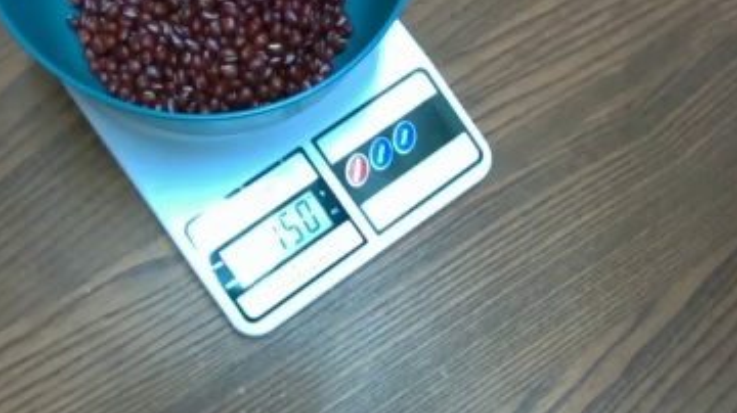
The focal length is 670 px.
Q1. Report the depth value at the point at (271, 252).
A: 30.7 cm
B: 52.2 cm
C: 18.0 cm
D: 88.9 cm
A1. A

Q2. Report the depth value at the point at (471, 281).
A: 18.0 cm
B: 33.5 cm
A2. B

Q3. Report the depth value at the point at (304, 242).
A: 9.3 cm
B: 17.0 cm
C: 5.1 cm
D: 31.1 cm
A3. D

